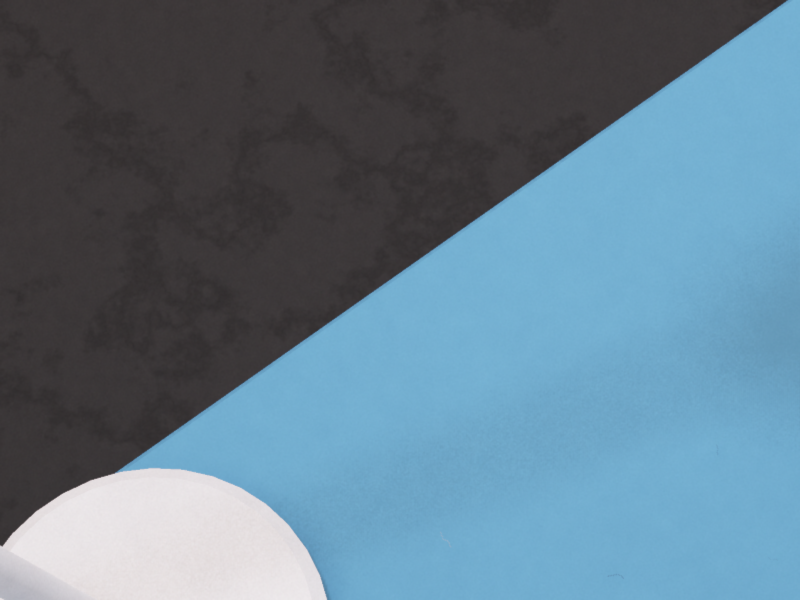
Comparing the point at (25, 571) with the point at (89, 578), the object at greater depth is the point at (89, 578).
The point at (116, 543) is at a depth of 22 inches.
Comparing the point at (221, 541) with the point at (163, 436), the nearer to the camera is the point at (221, 541).
The z-distance from the camera to the point at (165, 431) is 59 inches.
In this image, the depth of the point at (202, 43) is roughly 66 inches.
A string stretched from the point at (221, 541) to the point at (163, 436) would measure 37 inches.
The point at (165, 431) lies at a distance from the point at (202, 43) of about 16 inches.
